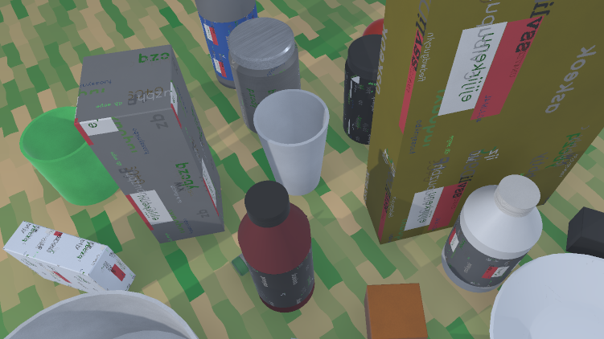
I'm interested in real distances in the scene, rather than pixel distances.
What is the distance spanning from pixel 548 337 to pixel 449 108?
0.246 m

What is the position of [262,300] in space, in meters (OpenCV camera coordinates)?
(-0.036, 0.121, 0.423)

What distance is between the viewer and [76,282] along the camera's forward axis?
0.423 metres

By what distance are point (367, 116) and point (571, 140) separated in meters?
0.194

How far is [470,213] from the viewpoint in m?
0.363

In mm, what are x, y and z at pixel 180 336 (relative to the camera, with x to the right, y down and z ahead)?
(-109, 151, 415)

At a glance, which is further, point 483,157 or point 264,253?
point 483,157

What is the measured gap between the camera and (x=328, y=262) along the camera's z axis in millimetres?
451

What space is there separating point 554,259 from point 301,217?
252 mm

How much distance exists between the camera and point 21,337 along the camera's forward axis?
34.1cm

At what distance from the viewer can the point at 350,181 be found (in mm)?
503

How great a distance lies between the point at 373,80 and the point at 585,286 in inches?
10.91

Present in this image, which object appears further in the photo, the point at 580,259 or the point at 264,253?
the point at 580,259

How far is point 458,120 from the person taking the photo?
31.1 cm

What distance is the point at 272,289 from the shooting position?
37.5 cm

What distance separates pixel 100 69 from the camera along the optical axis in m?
0.345
